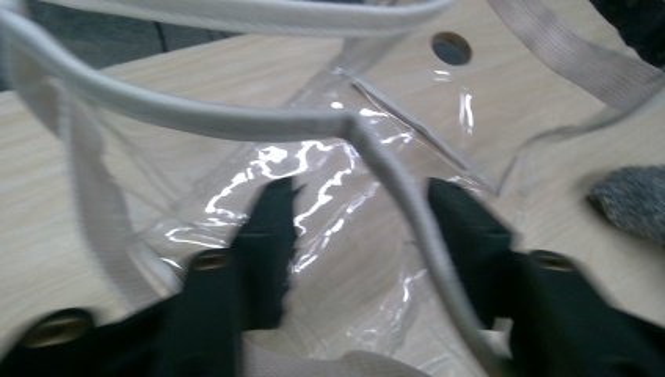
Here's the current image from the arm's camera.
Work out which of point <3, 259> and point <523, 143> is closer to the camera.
Looks like point <3, 259>.
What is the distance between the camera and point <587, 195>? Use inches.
Its depth is about 13.5 inches.
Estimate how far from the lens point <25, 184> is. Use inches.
It's roughly 9.9 inches from the lens.
